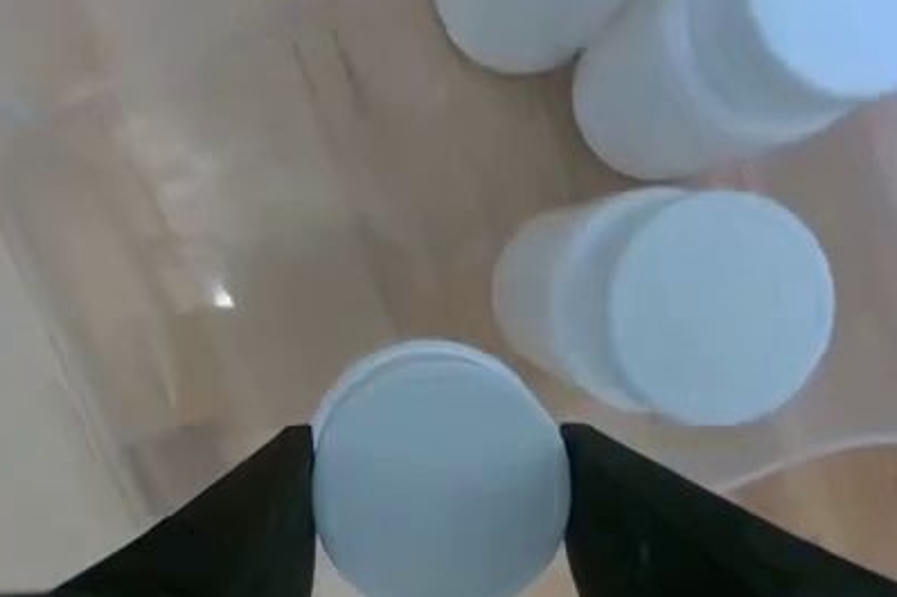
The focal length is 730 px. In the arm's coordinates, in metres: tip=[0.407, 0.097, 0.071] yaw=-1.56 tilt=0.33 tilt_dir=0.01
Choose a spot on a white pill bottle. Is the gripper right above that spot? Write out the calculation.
White pill bottle: pixel (440, 476)
Going straight down, the gripper lands at: (446, 460)
Error right in the image ≈ -0.002 m
Error up in the image ≈ -0.001 m
Image right, in the arm's axes = (cos(yaw), sin(yaw)) = (cos(-1.56), sin(-1.56)) = (0.011, -1.000)
Image up, in the arm's axes = (-sin(yaw), cos(yaw)) = (1.000, 0.011)
Move = error right × image right + error up × image up = -0.002 × (0.011, -1.000) + (-0.001) × (1.000, 0.011) = (-0.001, 0.002) m
New position = tip + move = (0.407, 0.097) + (-0.001, 0.002) = (0.406, 0.099) m
Distance to move = √((-0.001)² + 0.002²) = 0.002 m
Lined up (within 0.02 m)? 0.002 < 0.02, so yes
